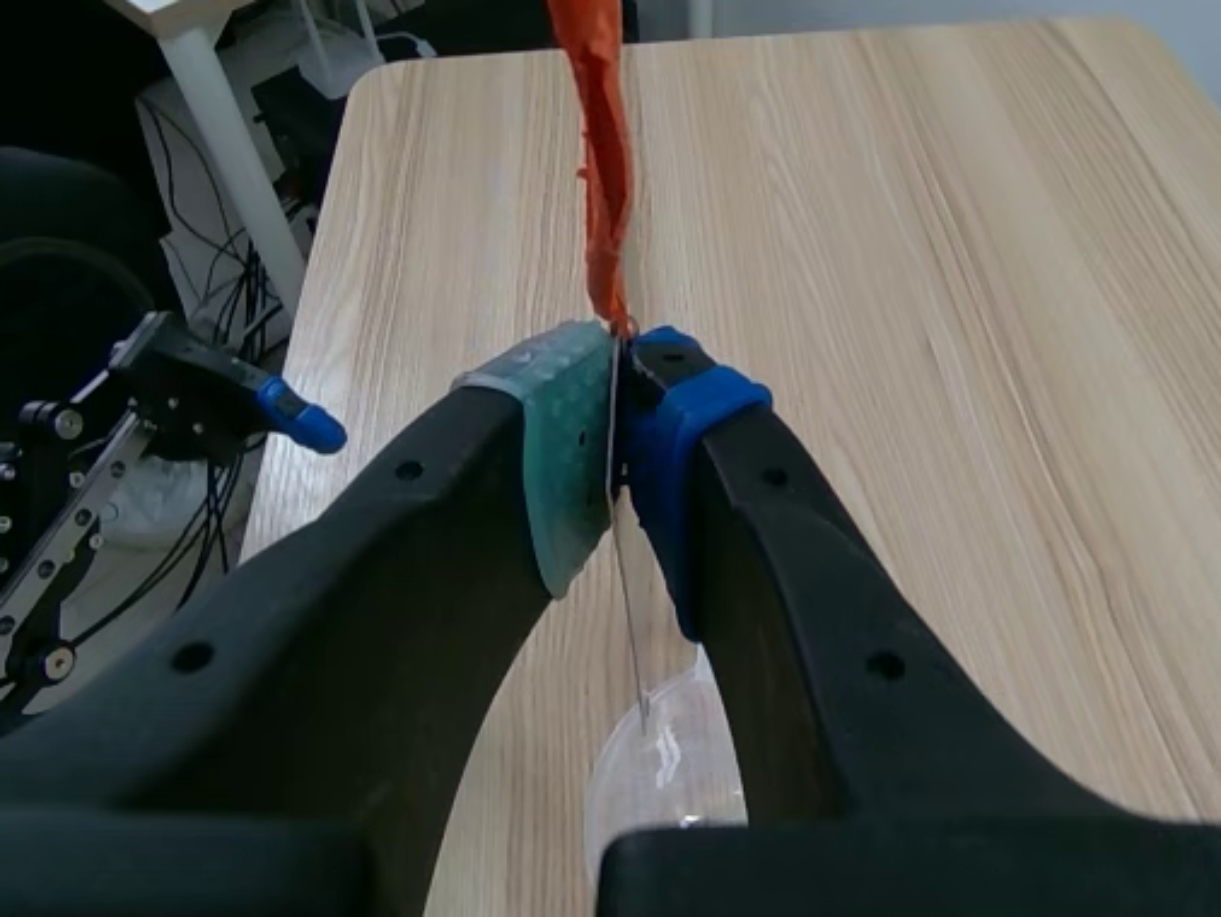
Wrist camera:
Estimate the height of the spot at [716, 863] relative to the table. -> 334 millimeters.
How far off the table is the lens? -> 383 millimeters.
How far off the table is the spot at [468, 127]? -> 0 millimeters.
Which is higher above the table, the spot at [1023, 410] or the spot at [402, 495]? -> The spot at [402, 495].
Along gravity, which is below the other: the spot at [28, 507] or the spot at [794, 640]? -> The spot at [28, 507].
